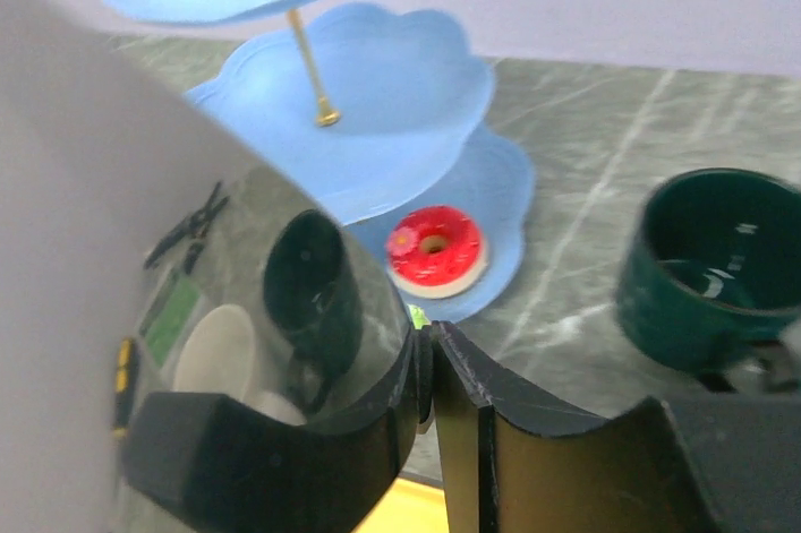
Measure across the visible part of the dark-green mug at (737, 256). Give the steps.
True span ≈ 11.3 cm
Edge pixels: (697, 375), (765, 175)
Apparent span = sqrt((765 - 697)^2 + (375 - 175)^2) = 211 px
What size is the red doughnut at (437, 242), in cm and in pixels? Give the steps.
True span ≈ 6.6 cm
Edge pixels: (389, 263), (486, 241)
Apparent span = sqrt((486 - 389)^2 + (263 - 241)^2) = 99 px
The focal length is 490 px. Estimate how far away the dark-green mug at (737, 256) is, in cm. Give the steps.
Distance = focal length * true span / apparent span = 490 * 11.3 / 211 = 26.2 cm
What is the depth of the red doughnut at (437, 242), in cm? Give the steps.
Distance = focal length * true span / apparent span = 490 * 6.6 / 99 = 32.7 cm
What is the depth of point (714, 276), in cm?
29.3
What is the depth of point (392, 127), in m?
0.29
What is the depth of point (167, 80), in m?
0.56
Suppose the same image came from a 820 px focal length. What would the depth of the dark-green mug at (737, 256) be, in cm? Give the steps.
Distance = focal length * true span / apparent span = 820 * 11.3 / 211 = 43.9 cm
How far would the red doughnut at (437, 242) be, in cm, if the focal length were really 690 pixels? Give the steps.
Distance = focal length * true span / apparent span = 690 * 6.6 / 99 = 46.0 cm
